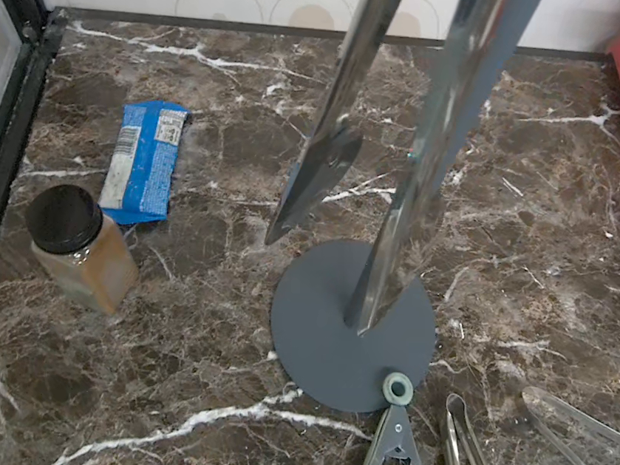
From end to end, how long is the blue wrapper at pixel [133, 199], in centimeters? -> 12.1 cm
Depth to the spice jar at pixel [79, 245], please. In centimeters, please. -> 31.5 cm
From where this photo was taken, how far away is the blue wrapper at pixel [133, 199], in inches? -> 17.0 in
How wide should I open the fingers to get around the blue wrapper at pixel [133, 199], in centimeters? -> 5.5 cm
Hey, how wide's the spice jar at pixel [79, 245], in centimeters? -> 5.3 cm
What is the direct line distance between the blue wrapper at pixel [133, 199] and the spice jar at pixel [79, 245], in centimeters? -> 12.1 cm
